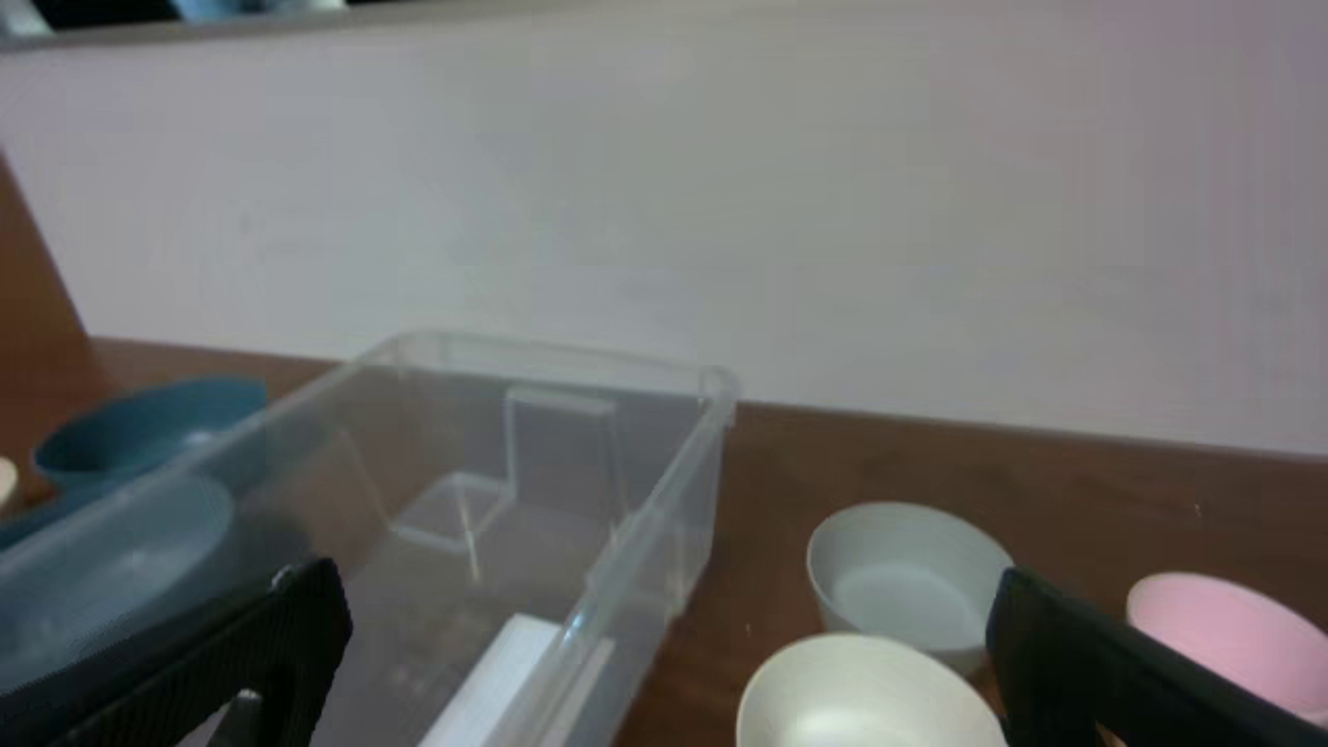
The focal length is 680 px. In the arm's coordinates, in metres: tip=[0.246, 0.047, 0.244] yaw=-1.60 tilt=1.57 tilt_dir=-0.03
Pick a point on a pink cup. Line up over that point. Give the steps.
Pink cup: at (1200, 613)
Going straight down, the gripper lands: below the picture
Error right in the picture: about 0.241 m
Error up in the picture: about 0.174 m
Picture right, in the arm's axes = (cos(yaw), sin(yaw)) = (cos(-1.60), sin(-1.60)) = (-0.029, -1.000)
Picture up, in the arm's axes = (-sin(yaw), cos(yaw)) = (1.000, -0.029)
Move = error right * picture right + error up * picture up = 0.241 * (-0.029, -1.000) + 0.174 * (1.000, -0.029) = (0.167, -0.246) m
New position = tip + move = (0.246, 0.047) + (0.167, -0.246) = (0.413, -0.199) m
Distance to move = sqrt(0.167^2 + (-0.246)^2) = 0.297 m
Lined up to begin with (within 0.02 m)? 0.297 >= 0.02, so no
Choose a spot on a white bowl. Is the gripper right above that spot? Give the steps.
White bowl: at (845, 692)
Going straight down, the gripper lands: below the picture
Error right in the picture: about 0.071 m
Error up in the picture: about 0.170 m
Picture right, in the arm's axes = (cos(yaw), sin(yaw)) = (cos(-1.60), sin(-1.60)) = (-0.029, -1.000)
Picture up, in the arm's axes = (-sin(yaw), cos(yaw)) = (1.000, -0.029)
Move = error right * picture right + error up * picture up = 0.071 * (-0.029, -1.000) + 0.170 * (1.000, -0.029) = (0.168, -0.076) m
New position = tip + move = (0.246, 0.047) + (0.168, -0.076) = (0.414, -0.029) m
Distance to move = sqrt(0.168^2 + (-0.076)^2) = 0.184 m
Lined up (within 0.02 m)? 0.184 >= 0.02, so no
